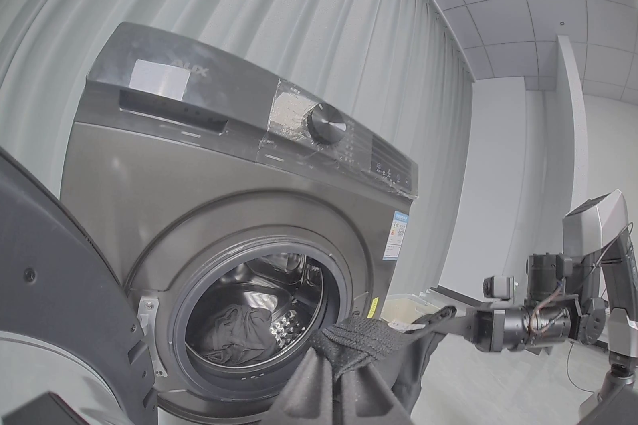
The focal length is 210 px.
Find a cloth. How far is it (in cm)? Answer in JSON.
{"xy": [239, 338], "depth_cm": 44.1}
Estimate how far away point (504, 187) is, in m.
1.939
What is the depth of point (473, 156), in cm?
218.2
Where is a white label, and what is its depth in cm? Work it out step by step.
Pixel: (399, 219)
Endpoints: (390, 259), (402, 213)
Size in pixels = sqrt((402 - 390)^2 + (259 - 213)^2) = 48 px
Actual size ≈ 11.3 cm
Depth = focal length * actual size / size in pixels = 210 * 11.3 / 48 = 49.4 cm
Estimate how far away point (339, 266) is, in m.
0.384
